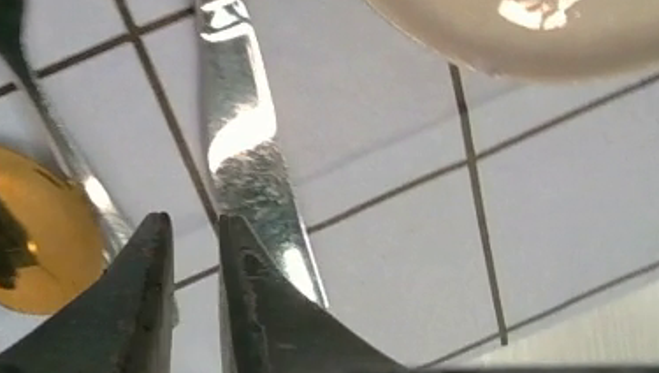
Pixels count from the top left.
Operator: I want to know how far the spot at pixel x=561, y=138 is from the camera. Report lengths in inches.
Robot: 10.2 in.
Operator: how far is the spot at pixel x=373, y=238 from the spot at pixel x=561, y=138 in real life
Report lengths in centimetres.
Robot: 6.9 cm.
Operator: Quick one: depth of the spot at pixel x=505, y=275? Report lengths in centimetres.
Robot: 28.4 cm.
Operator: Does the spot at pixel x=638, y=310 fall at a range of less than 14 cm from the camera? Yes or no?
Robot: No.
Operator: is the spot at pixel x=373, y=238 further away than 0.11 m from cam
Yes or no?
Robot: Yes.
